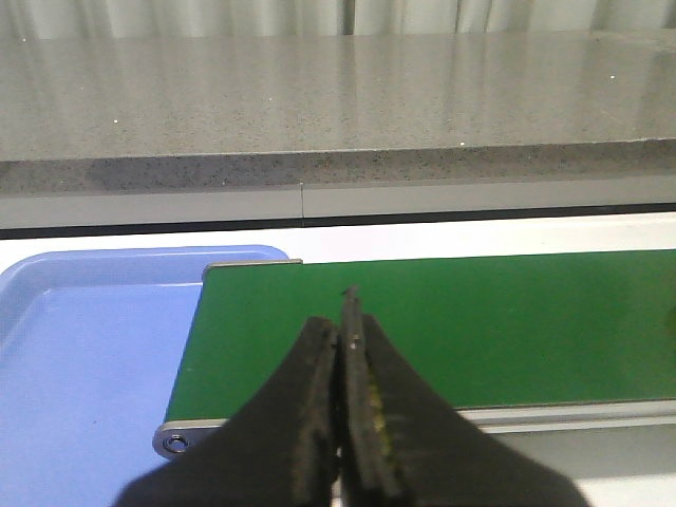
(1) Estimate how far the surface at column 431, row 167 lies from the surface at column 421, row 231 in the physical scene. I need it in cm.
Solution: 7.5 cm
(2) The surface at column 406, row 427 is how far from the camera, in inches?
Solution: 2.7 in
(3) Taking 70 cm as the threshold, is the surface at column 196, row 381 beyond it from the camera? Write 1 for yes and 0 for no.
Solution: 0
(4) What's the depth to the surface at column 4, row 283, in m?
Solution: 0.442 m
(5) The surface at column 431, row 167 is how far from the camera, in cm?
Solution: 55.1 cm
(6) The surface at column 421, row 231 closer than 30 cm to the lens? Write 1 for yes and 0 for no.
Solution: 0
